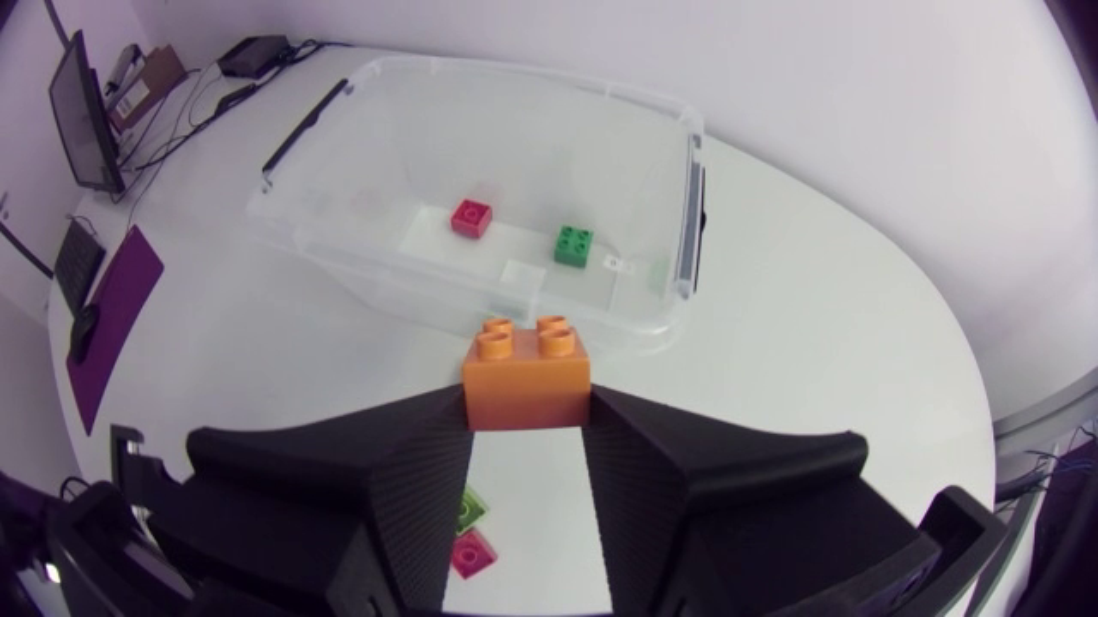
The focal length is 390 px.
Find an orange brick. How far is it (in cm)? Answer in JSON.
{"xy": [527, 365], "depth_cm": 9.2}
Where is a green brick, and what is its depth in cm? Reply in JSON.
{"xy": [573, 239], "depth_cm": 37.6}
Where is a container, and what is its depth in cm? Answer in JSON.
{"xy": [567, 148], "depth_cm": 30.7}
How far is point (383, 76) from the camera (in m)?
0.285
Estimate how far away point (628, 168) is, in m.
0.303
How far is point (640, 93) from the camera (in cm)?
24.8
